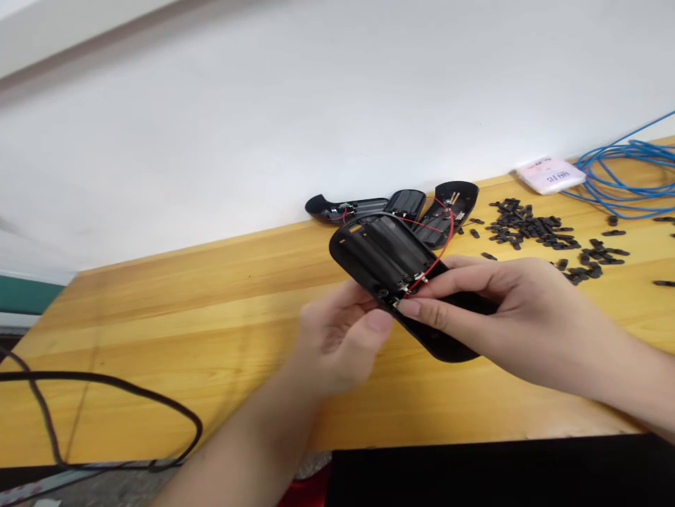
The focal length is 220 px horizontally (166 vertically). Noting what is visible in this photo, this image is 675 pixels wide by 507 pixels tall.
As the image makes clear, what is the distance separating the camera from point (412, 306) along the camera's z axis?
0.466 ft

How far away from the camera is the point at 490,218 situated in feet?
0.942

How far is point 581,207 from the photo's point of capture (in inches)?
9.59

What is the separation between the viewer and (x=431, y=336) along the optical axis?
137mm

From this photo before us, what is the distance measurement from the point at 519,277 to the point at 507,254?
185 millimetres

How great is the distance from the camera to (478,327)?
4.24 inches

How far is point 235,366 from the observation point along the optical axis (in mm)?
309

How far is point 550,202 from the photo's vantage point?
0.264m

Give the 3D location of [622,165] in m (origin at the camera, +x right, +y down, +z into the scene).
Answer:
(0.420, -0.174, 0.263)

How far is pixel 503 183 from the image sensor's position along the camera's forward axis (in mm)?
316

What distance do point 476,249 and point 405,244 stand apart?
189 mm

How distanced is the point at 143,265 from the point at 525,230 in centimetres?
65.5

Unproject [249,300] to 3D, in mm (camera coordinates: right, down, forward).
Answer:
(-130, 95, 373)

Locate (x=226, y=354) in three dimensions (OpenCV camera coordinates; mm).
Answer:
(-142, 176, 326)

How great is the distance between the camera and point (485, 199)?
1.020ft
